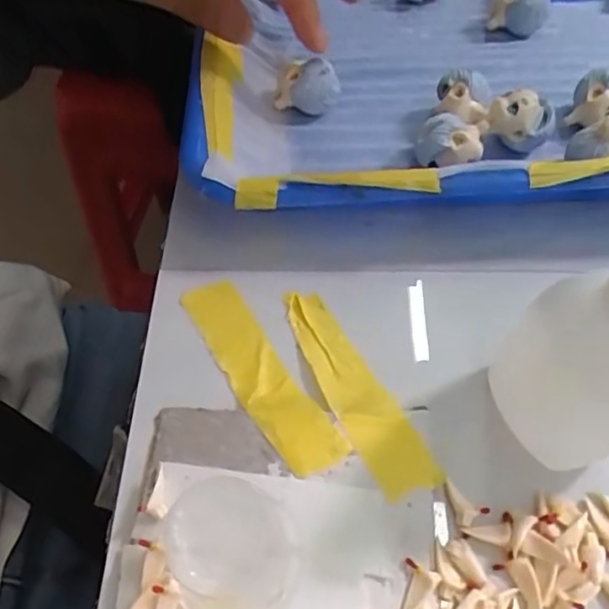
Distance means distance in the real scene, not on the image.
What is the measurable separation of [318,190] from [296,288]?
0.126ft

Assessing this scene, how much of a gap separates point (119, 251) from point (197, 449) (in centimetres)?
69.8

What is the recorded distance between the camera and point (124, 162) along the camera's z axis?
0.756 meters

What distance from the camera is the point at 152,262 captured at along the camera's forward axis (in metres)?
0.847

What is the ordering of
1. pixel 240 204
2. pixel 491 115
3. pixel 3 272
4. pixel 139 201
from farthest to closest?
pixel 139 201 > pixel 3 272 > pixel 491 115 > pixel 240 204

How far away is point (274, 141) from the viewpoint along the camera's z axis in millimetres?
264

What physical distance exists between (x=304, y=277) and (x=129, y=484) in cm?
9.8

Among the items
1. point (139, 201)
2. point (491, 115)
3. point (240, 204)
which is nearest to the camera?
point (240, 204)

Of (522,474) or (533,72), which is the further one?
(533,72)

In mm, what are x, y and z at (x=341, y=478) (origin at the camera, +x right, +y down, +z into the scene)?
(12, 54, 183)

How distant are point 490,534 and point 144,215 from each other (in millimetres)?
706

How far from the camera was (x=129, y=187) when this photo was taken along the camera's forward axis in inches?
30.56

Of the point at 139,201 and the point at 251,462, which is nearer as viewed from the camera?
the point at 251,462

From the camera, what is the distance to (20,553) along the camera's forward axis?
29.4 centimetres

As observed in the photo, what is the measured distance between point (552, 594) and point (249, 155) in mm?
196

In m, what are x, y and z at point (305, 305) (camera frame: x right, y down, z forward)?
(0.000, 0.000, 0.221)

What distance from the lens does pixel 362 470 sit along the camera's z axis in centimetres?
18.4

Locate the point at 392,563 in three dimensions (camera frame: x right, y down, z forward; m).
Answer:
(0.026, 0.075, 0.171)

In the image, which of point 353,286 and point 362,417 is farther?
point 353,286

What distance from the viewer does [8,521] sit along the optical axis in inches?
11.68

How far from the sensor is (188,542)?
17.2 centimetres

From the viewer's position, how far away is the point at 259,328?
0.217 metres

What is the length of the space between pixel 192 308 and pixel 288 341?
39 millimetres
